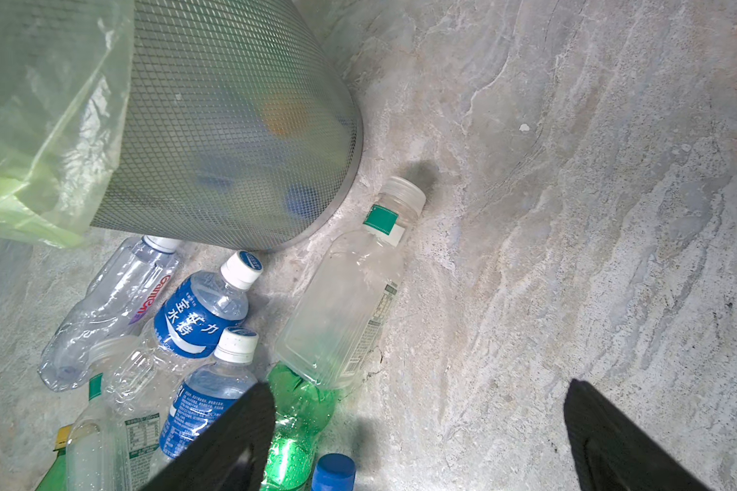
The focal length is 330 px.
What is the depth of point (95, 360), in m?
0.326
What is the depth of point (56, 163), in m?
0.137
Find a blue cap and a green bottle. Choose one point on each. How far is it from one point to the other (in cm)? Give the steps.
Blue cap: at (334, 471), depth ≈ 23.5 cm
Green bottle: at (305, 405), depth ≈ 24.6 cm
Offset across the image ≈ 4.6 cm
Depth offset = 24.6 - 23.5 = 1.1 cm
Total distance = √(offset across the image² + depth offset²) = √(4.6² + 1.1²) = 4.7 cm
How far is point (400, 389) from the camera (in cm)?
27.3
